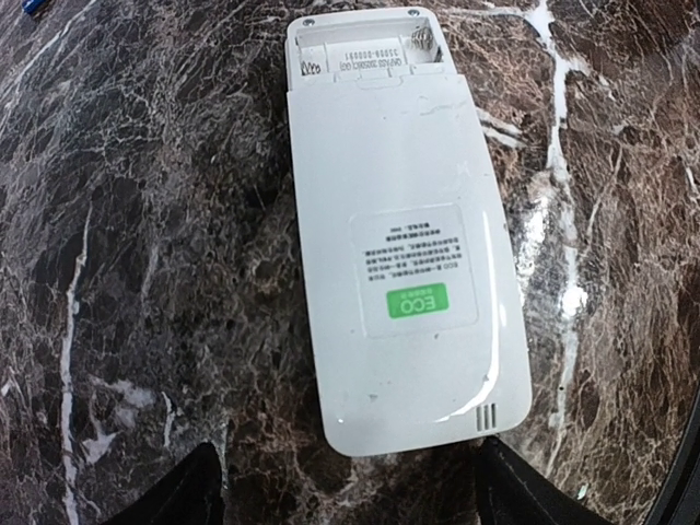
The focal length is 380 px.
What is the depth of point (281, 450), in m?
0.101
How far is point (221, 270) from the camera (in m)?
0.111
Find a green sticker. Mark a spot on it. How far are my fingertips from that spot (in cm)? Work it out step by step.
Where the fingertips would meet: pixel (349, 462), depth ≈ 9.2 cm
Green sticker: pixel (423, 300), depth ≈ 8.8 cm
Ahead = object depth − fingertip depth = 8.8 − 9.2 = -0.4 cm
Right of the fingertips ≈ 1.8 cm
Down from the fingertips ≈ -4.5 cm
Distance = √(ahead² + right² + down²) = √((-0.4)² + 1.8² + (-4.5)²) = 4.9 cm
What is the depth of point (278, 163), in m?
0.115
